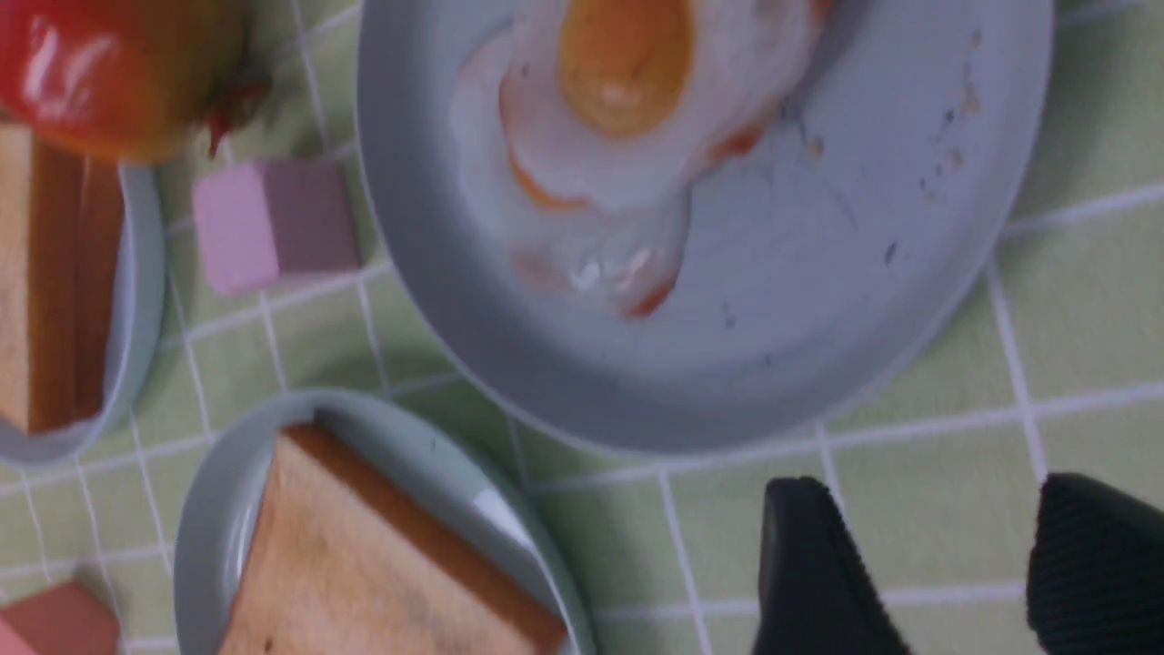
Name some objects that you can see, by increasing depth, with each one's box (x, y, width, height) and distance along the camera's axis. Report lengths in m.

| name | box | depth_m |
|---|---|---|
| gray plate | [357, 0, 697, 454] | 0.214 |
| fried egg | [500, 0, 332, 211] | 0.223 |
| fried egg | [449, 33, 241, 285] | 0.237 |
| red tomato | [0, 0, 255, 163] | 0.250 |
| pink block | [193, 161, 166, 134] | 0.262 |
| toast bread slice | [219, 425, 348, 230] | 0.283 |
| toast bread slice | [0, 124, 83, 312] | 0.307 |
| gray plate | [174, 390, 421, 265] | 0.322 |
| toast bread slice | [75, 159, 50, 260] | 0.328 |
| gray plate | [0, 166, 166, 301] | 0.328 |

